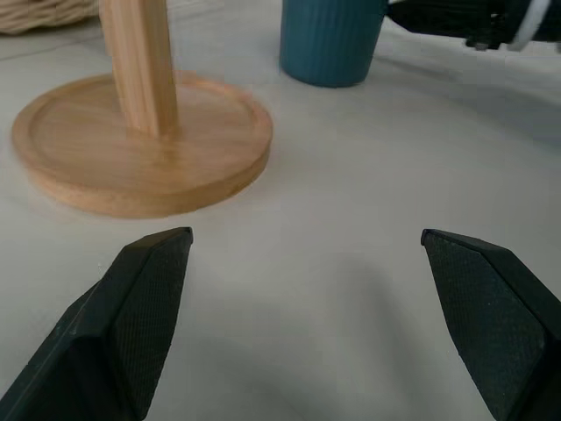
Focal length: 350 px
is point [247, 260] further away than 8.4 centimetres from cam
Yes
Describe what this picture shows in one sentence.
Two dark gripper fingers reach over a pale surface holding a round wooden base with an upright post, a teal container, part of a woven item and a dark object at the top right.
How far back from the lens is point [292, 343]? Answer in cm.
11.6 centimetres
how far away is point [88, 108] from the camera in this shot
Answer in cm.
19.1 centimetres
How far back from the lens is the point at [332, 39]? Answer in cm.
24.1 centimetres
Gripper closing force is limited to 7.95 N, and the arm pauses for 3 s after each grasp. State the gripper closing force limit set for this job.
The gripper closing force limit is 7.95 N.
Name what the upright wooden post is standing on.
A round wooden base
